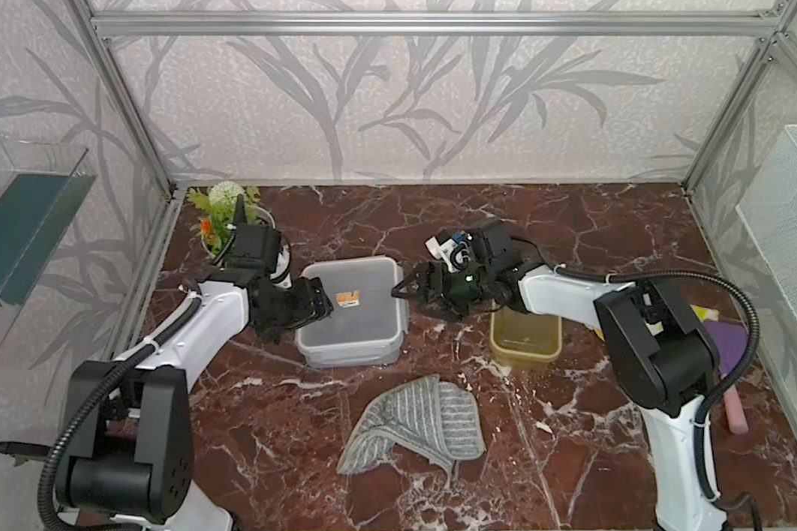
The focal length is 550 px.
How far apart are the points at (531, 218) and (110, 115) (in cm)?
86.3
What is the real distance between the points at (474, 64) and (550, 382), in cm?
59.9
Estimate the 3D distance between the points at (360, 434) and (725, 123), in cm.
93.1
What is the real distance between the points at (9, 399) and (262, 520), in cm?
40.4
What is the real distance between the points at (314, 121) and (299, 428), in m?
0.606
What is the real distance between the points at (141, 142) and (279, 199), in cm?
30.0
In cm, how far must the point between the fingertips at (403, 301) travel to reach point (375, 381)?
14.3
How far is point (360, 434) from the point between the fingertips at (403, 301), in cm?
23.0
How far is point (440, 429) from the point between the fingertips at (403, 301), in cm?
23.0
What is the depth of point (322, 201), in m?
1.209
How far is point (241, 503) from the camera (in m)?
0.820
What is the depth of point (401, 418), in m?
0.842
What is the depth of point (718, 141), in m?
1.148
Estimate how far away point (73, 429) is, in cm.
42.3
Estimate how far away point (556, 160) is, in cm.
123.6
